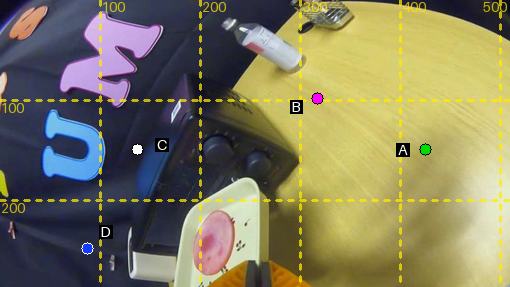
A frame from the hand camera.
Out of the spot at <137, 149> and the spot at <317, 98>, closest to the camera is the spot at <317, 98>.
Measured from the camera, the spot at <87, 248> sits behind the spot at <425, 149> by 549 mm.
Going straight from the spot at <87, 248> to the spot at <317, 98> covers 1255 mm.
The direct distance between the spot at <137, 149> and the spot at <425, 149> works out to 883 mm.
